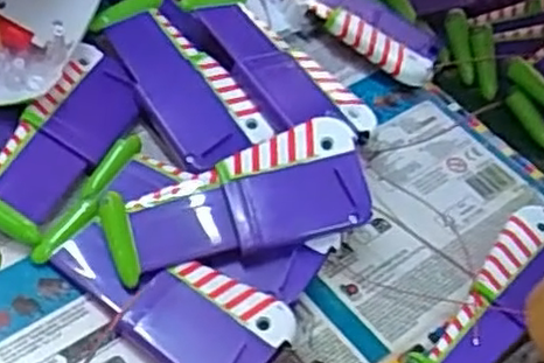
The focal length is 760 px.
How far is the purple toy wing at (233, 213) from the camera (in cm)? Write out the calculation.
Edges: (107, 246), (360, 160)
Physical size ~ 12.2 cm
Apparent size = sqrt((360 - 107)**2 + (246 - 160)**2) = 267 px
Depth = focal length * physical size / apparent size = 760 * 12.2 / 267 = 34.7 cm
